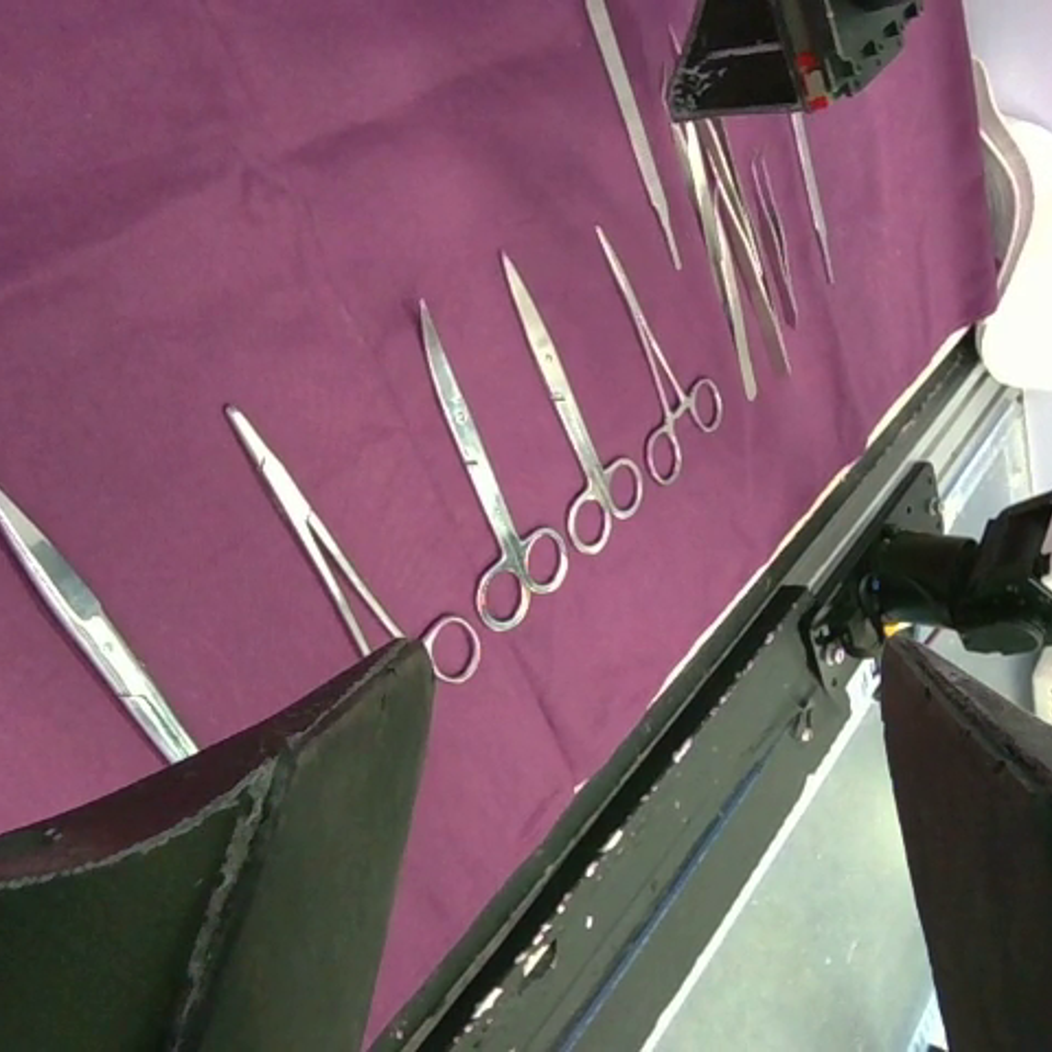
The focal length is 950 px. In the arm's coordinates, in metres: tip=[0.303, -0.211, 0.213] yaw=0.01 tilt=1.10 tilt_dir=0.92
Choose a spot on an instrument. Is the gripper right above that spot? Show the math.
Instrument: pixel (64, 592)
Spot straight below the gripper: (131, 554)
Gap right in the image ≈ -0.018 m
Gap up in the image ≈ -0.009 m
Image right, in the arm's axes = (cos(yaw), sin(yaw)) = (cos(0.01), sin(0.01)) = (1.000, 0.010)
Image up, in the arm's axes = (-sin(yaw), cos(yaw)) = (-0.010, 1.000)
Move = gap right * image right + gap up * image up = -0.018 * (1.000, 0.010) + (-0.009) * (-0.010, 1.000) = (-0.018, -0.009) m
Target = tip + move = (0.303, -0.211) + (-0.018, -0.009) = (0.285, -0.220) m
Distance to move = sqrt((-0.018)^2 + (-0.009)^2) = 0.02012 m
Lined up (within 0.02 m)? 0.02012 >= 0.02, so no
